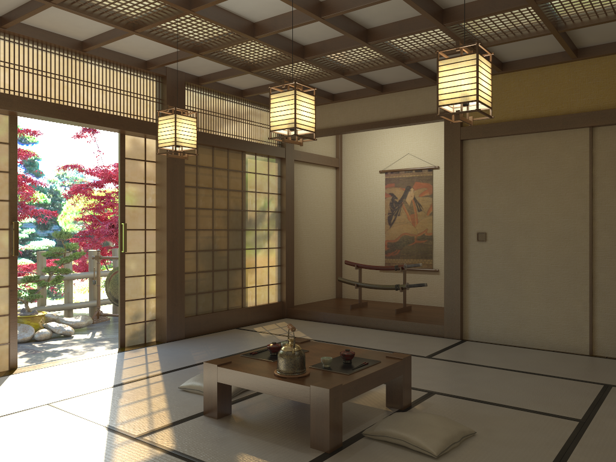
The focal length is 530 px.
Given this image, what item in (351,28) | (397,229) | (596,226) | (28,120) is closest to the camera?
(351,28)

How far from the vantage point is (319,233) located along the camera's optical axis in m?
8.20

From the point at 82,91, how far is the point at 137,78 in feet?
2.18

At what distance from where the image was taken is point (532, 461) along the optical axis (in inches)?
110

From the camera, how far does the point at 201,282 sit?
248 inches

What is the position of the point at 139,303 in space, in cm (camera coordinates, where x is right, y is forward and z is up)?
(-182, 575, -78)

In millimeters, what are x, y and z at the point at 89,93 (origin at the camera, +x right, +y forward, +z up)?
(-2117, 5165, 1331)

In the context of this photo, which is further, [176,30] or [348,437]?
[176,30]

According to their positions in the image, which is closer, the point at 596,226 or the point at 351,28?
the point at 351,28

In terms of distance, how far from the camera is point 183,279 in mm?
5980

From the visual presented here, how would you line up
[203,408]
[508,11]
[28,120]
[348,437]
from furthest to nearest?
[28,120] > [508,11] > [203,408] > [348,437]

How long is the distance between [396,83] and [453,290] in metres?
2.54

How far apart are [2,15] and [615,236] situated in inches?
229

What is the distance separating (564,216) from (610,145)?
2.58 ft

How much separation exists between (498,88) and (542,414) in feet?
11.7

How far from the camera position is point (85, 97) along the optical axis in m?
5.14

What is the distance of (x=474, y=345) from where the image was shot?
18.4 ft

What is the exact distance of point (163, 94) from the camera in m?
5.82

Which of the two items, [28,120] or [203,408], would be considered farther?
[28,120]

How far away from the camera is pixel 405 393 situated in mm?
3618

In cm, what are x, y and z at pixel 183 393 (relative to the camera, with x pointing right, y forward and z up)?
(-92, 395, -121)

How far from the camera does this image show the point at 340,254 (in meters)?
8.52

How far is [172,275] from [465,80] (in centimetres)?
408
